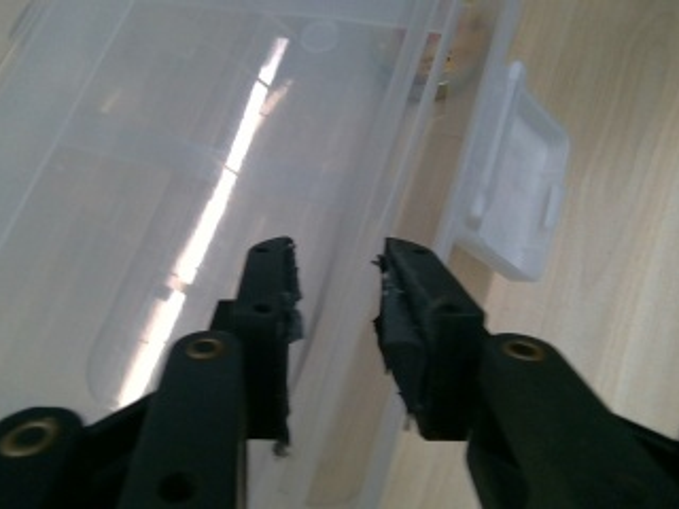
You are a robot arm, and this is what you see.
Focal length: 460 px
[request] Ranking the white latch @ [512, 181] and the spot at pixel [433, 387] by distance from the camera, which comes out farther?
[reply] The white latch @ [512, 181].
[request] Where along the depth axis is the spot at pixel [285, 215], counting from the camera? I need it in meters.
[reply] 0.278 m.
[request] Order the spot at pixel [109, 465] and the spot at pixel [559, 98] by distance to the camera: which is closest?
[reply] The spot at pixel [109, 465].
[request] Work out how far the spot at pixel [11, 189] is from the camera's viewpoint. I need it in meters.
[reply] 0.316 m.
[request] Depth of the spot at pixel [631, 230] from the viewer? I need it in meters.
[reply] 0.244 m.
